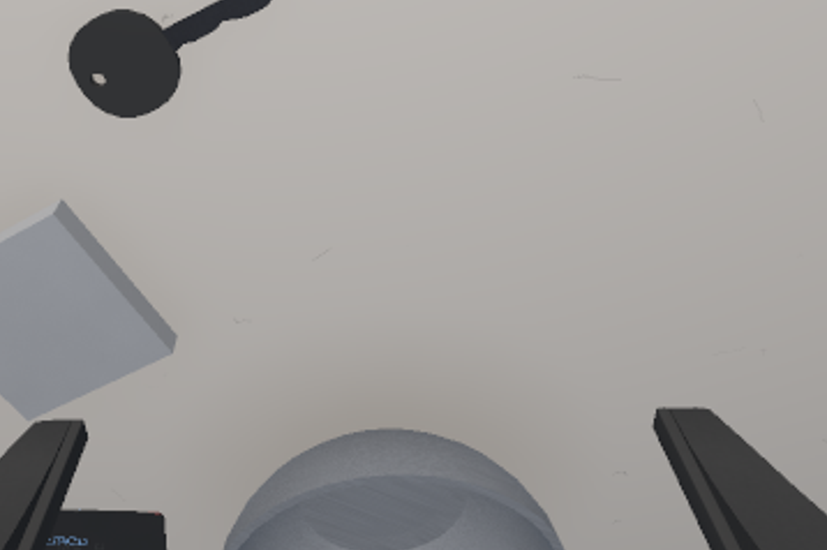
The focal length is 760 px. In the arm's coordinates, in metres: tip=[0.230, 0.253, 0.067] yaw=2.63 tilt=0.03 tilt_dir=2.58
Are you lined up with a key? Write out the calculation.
Key: at (148, 51)
Spot straight below the gripper: (345, 145)
Gap right in the image ≈ -0.050 m
Gap up in the image ≈ 0.032 m
Image right, in the arm's axes = (cos(yaw), sin(yaw)) = (cos(2.63), sin(2.63)) = (-0.872, 0.490)
Image up, in the arm's axes = (-sin(yaw), cos(yaw)) = (-0.490, -0.872)
Move = gap right * image right + gap up * image up = -0.050 * (-0.872, 0.490) + 0.032 * (-0.490, -0.872) = (0.028, -0.052) m
Target = tip + move = (0.230, 0.253) + (0.028, -0.052) = (0.258, 0.201) m
Distance to move = sqrt(0.028^2 + (-0.052)^2) = 0.059 m
Lined up (within 0.02 m)? 0.059 >= 0.02, so no
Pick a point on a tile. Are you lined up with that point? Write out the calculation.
Tile: at (42, 313)
Spot straight below the gripper: (345, 145)
Gap right in the image ≈ -0.094 m
Gap up in the image ≈ -0.046 m
Image right, in the arm's axes = (cos(yaw), sin(yaw)) = (cos(2.63), sin(2.63)) = (-0.872, 0.490)
Image up, in the arm's axes = (-sin(yaw), cos(yaw)) = (-0.490, -0.872)
Move = gap right * image right + gap up * image up = -0.094 * (-0.872, 0.490) + (-0.046) * (-0.490, -0.872) = (0.105, -0.006) m
Target = tip + move = (0.230, 0.253) + (0.105, -0.006) = (0.335, 0.247) m
Distance to move = sqrt(0.105^2 + (-0.006)^2) = 0.105 m
Lined up (within 0.02 m)? 0.105 >= 0.02, so no
